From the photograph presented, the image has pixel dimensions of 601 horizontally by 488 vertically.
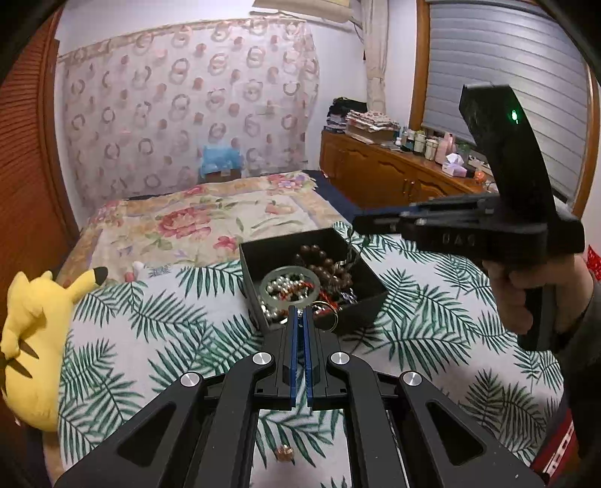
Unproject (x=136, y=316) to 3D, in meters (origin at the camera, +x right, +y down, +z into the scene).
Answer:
(-0.208, 0.077, 0.232)

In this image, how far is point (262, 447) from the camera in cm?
14.4

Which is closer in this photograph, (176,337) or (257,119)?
(176,337)

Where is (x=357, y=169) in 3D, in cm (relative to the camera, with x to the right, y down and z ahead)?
(46.8, -69.6, 174.9)

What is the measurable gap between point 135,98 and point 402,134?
7.183 feet

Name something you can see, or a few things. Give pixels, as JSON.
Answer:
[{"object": "box", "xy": [361, 300]}, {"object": "plush", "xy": [34, 338]}, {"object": "jade bangle", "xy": [290, 285]}, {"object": "gold ring", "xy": [326, 314]}]

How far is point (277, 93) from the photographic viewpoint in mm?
1635

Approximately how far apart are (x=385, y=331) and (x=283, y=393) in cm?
21.5

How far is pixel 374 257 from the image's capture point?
356mm

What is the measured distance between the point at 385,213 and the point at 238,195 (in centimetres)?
113.4

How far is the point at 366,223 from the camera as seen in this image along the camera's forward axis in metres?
0.178

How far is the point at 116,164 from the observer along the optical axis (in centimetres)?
136.2

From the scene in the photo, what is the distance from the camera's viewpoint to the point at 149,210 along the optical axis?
1036 millimetres

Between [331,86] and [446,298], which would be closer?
[446,298]

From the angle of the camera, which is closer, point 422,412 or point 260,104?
point 422,412

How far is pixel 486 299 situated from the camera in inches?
11.42

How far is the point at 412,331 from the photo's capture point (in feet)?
0.816

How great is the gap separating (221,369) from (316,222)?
2.823ft
